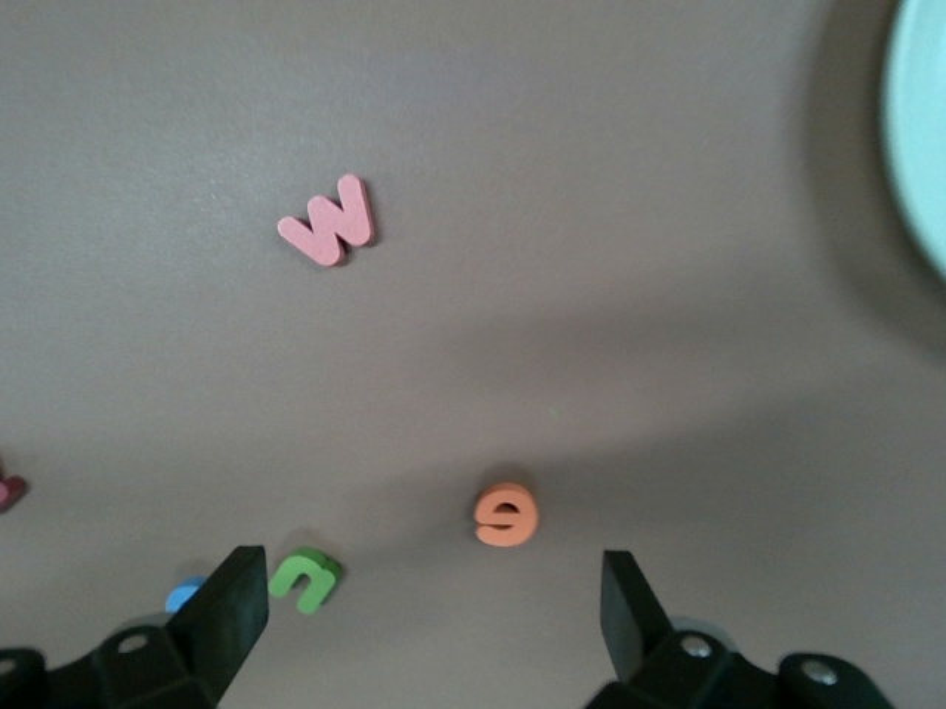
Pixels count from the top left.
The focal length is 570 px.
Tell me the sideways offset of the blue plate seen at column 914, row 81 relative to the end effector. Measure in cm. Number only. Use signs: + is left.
-16.1

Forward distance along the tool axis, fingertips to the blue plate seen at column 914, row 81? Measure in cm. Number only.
4.7

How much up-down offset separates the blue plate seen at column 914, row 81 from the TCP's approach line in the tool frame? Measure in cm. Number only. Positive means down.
-14.9

